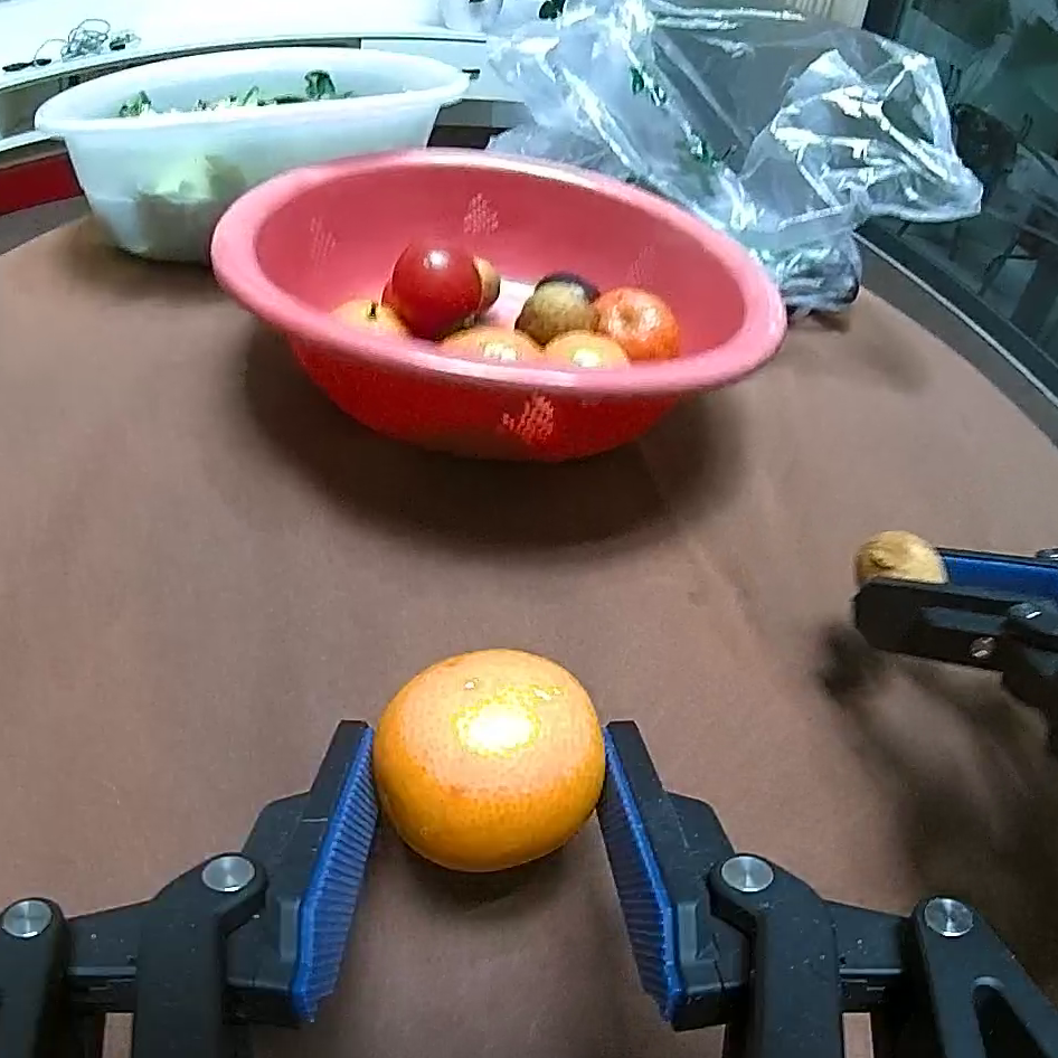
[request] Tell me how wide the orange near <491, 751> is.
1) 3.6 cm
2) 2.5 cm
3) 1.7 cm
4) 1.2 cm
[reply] 1
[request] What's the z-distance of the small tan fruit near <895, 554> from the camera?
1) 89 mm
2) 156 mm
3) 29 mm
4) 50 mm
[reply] 2
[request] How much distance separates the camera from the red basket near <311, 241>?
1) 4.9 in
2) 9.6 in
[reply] 2
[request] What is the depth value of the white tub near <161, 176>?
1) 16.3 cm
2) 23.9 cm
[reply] 2
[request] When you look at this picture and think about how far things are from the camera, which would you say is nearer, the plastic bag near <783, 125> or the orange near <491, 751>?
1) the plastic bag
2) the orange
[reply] 2
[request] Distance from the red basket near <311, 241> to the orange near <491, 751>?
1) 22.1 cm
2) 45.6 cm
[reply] 1
